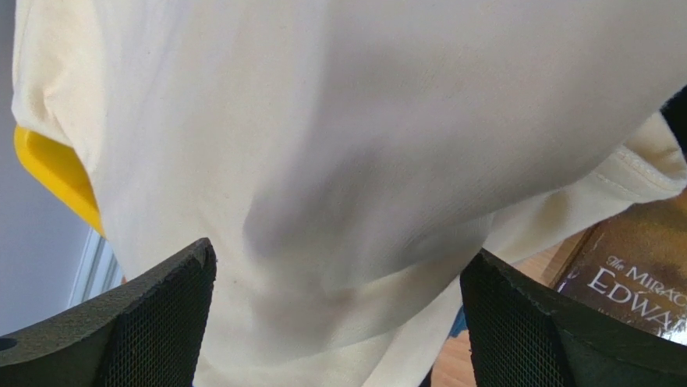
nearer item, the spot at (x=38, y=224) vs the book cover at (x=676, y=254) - the book cover at (x=676, y=254)
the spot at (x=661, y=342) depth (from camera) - 3.3 inches
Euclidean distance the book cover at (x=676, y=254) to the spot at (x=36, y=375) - 9.6 inches
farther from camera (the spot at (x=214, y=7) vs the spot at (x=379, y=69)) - the spot at (x=214, y=7)
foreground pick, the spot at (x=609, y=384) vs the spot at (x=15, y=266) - the spot at (x=609, y=384)
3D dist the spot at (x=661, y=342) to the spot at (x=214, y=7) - 6.4 inches
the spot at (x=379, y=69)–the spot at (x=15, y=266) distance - 14.2 inches
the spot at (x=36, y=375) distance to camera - 2.4 inches
